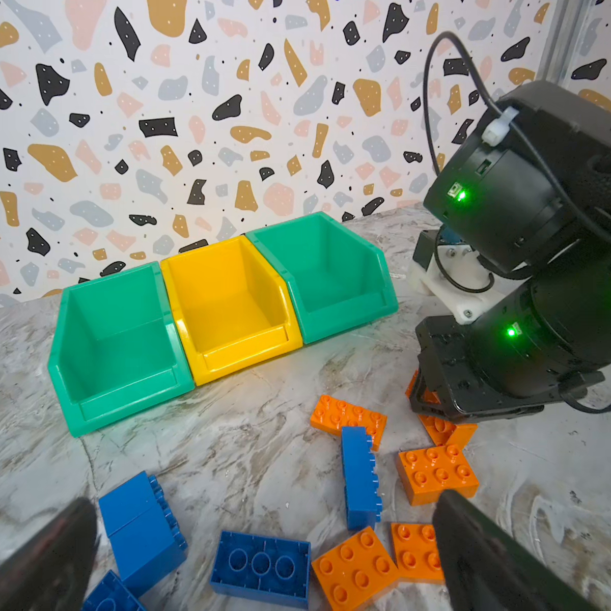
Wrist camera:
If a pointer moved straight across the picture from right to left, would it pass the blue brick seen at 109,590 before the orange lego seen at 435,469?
No
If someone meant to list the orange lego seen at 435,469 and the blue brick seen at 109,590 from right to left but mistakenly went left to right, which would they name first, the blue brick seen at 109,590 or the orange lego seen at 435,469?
The blue brick
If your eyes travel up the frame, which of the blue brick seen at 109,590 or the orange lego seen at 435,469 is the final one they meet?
The orange lego
